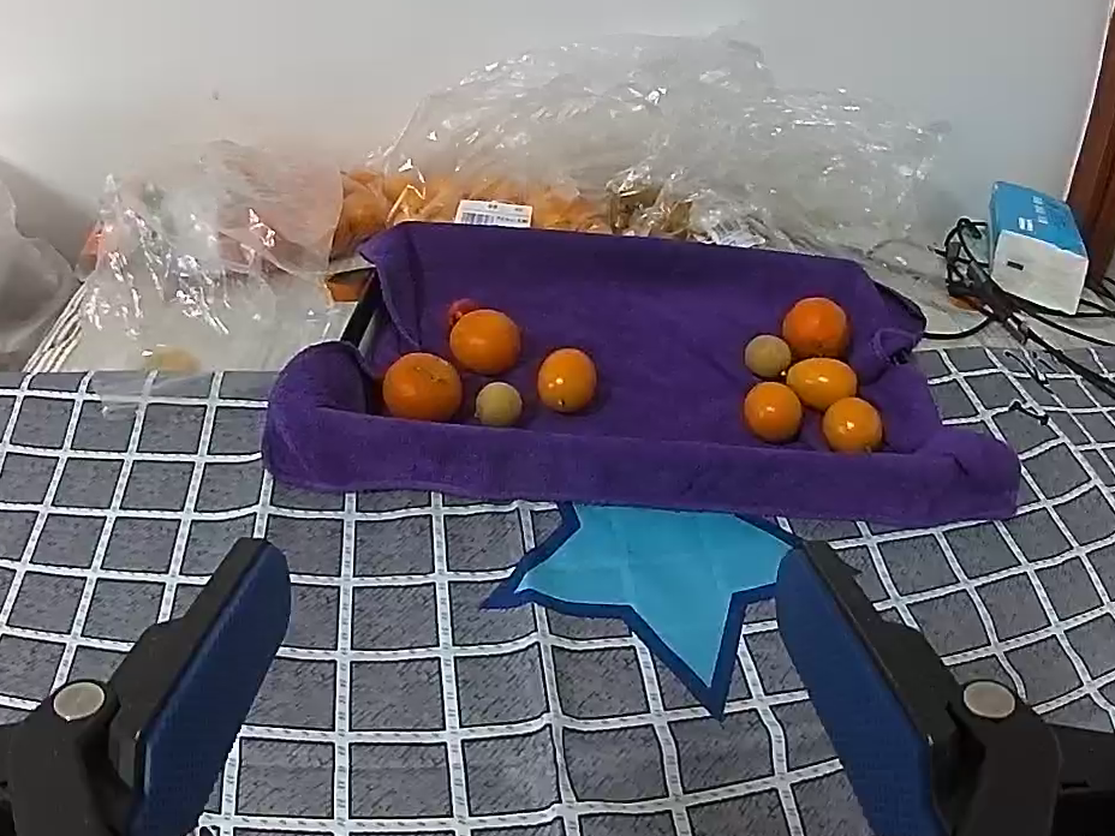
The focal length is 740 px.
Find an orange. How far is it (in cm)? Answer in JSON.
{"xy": [422, 382], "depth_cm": 37.1}
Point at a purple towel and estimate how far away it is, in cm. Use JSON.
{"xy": [662, 312], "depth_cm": 47.8}
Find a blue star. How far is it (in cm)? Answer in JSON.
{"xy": [681, 578], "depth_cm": 31.8}
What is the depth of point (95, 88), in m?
0.549
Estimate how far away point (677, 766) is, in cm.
24.1
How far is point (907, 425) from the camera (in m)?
0.370
